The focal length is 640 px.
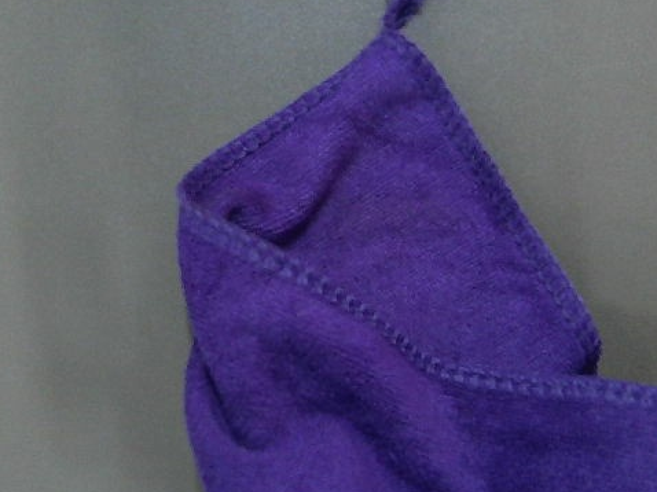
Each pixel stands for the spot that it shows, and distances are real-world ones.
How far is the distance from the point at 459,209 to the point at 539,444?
6.5 cm

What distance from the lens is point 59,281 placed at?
0.566 feet

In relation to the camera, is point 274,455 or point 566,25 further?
point 566,25

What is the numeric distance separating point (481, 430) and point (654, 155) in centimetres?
8.9

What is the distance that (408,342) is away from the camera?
17.0 cm

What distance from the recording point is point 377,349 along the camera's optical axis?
160 millimetres

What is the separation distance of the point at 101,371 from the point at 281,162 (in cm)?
7.5

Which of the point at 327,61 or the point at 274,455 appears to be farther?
the point at 327,61

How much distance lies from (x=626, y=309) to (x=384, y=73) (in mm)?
92

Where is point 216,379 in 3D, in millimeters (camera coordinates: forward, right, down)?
(158, -28, 34)

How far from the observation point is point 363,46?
0.176m

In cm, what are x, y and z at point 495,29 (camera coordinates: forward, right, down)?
(17.7, 4.5, -5.9)

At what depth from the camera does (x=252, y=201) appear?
168 mm

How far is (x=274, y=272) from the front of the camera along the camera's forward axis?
15.2cm

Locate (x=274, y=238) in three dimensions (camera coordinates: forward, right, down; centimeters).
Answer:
(17.0, -1.5, -0.2)

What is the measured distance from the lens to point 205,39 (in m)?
0.176

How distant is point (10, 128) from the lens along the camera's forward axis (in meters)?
0.174

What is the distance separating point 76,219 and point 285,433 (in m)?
0.081

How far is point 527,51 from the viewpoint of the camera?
0.579ft

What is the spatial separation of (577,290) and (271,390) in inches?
3.45
